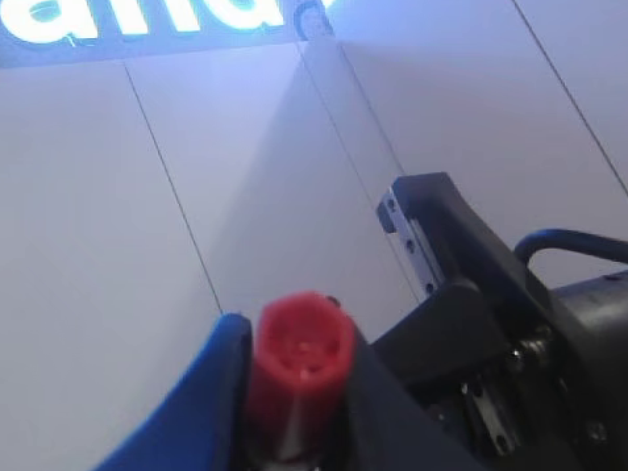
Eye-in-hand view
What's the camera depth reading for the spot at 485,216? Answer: 1.245 m or so.
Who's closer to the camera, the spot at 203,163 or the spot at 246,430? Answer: That would be the spot at 246,430.
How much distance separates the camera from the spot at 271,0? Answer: Close to 2.158 m.
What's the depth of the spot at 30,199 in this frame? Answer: Somewhere near 0.978 m.
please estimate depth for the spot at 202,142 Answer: Estimated at 1.182 m.
